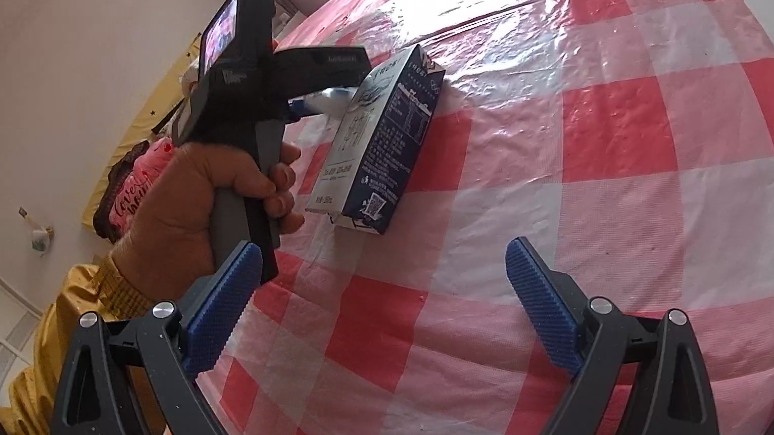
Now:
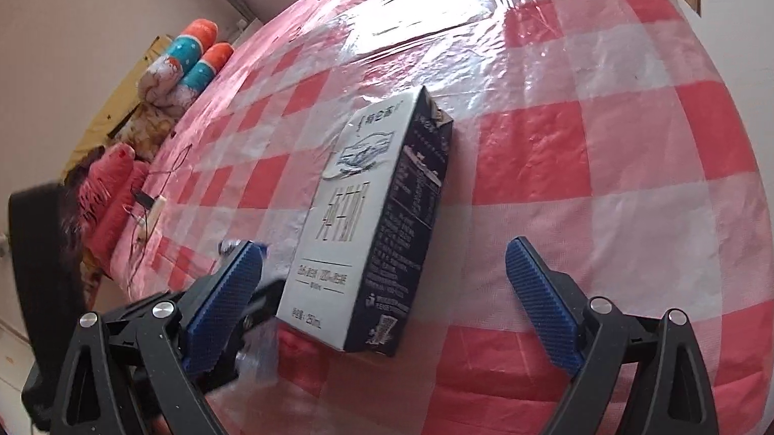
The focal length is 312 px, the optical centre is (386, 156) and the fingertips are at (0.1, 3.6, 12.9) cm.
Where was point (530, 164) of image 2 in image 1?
[616, 139]
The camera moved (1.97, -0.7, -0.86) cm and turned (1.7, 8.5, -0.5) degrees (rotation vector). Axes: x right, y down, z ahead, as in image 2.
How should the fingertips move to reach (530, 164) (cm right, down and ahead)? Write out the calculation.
Same point in image 1: (616, 139)
Lens distortion: too large to triangulate
Estimated depth ≈ 13.7 cm
Right of the camera ≈ 6.8 cm
Down from the camera ≈ 0.4 cm
From the fingertips = (right, down, depth) − fingertips = (6.8, 0.4, 13.7) − (0.1, 3.6, 12.9) = (6.7, -3.2, 0.8) cm
Would closing now pinch that exact spot? no
